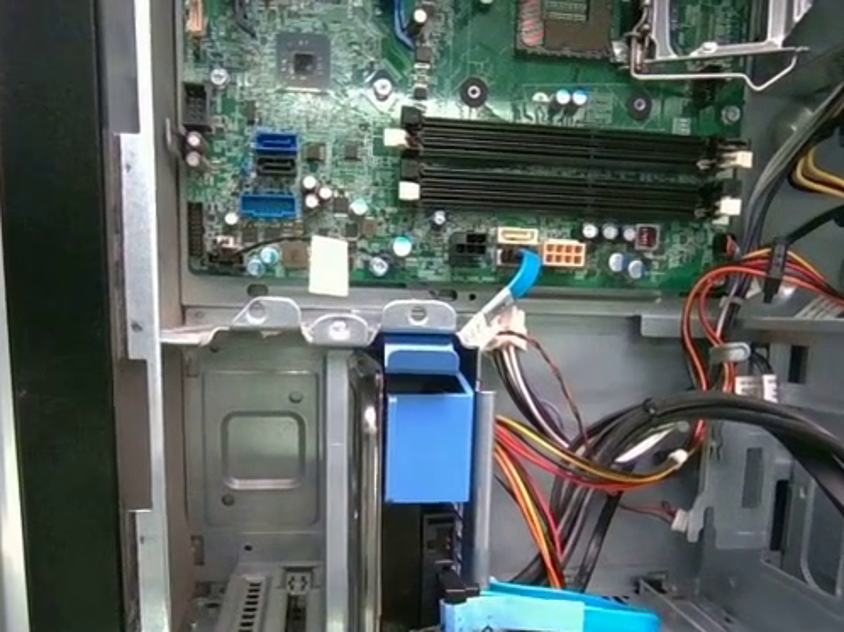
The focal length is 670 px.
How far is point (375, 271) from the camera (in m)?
0.29
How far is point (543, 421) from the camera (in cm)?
28.9
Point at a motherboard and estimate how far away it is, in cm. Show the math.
Position in the image: (448, 136)
Endpoints: (181, 138), (741, 147)
Apparent size = sqrt((741 - 181)^2 + (147 - 138)^2) = 560 px
Actual size ≈ 23.7 cm
Distance = focal length * actual size / apparent size = 670 * 23.7 / 560 = 28.4 cm
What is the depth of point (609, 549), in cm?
34.1
